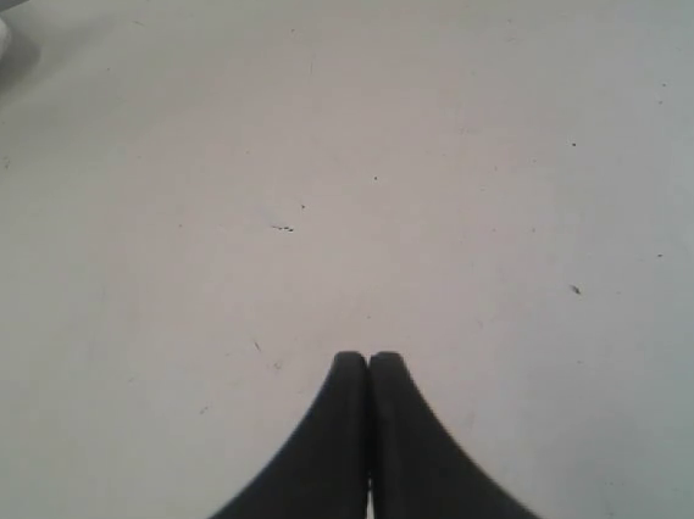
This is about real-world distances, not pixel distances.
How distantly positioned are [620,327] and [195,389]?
175 mm

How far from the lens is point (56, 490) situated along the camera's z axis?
258 mm

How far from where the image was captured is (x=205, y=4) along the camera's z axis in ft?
1.66

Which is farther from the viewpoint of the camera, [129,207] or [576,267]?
[129,207]

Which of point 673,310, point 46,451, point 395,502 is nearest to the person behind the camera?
point 395,502

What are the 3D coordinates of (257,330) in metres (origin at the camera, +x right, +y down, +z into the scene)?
(-0.040, 0.032, 0.274)

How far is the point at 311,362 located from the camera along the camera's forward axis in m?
0.26

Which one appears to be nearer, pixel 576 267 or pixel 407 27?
pixel 576 267

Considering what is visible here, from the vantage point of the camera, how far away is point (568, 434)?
8.04 inches

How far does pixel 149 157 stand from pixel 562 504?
31.2cm

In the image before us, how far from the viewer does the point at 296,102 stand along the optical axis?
37.5 cm

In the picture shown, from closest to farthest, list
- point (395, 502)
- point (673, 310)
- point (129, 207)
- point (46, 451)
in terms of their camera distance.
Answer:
point (395, 502) < point (673, 310) < point (46, 451) < point (129, 207)

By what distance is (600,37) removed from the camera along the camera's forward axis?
1.059ft

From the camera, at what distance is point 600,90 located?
0.30 metres

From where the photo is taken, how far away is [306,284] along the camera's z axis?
0.28 m

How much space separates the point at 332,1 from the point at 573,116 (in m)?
0.23

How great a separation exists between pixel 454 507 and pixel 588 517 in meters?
0.14

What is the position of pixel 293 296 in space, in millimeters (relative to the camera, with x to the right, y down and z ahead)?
(-25, 17, 279)

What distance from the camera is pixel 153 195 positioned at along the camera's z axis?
36.2 cm

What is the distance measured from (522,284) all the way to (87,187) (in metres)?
0.28

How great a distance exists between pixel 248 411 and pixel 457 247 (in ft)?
0.37

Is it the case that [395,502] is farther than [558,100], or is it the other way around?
[558,100]

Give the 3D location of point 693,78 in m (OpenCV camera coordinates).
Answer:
(0.166, -0.087, 0.284)
